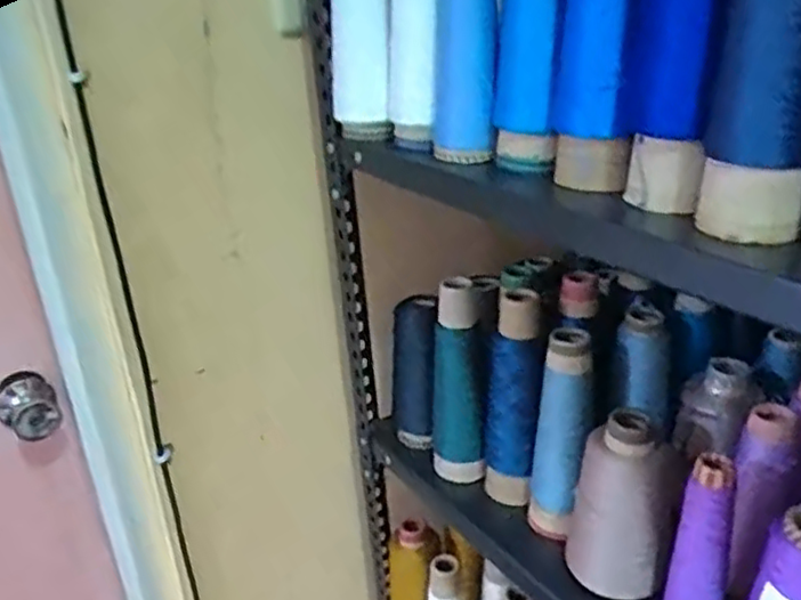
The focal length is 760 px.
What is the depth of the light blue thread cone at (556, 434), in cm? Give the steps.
Edge pixels: (577, 328), (549, 538)
Actual span ≈ 20.3 cm
Span in pixels = √((577 - 549)² + (538 - 328)²) = 212 px
Depth = focal length × actual span / span in pixels = 760 × 20.3 / 212 = 72.8 cm
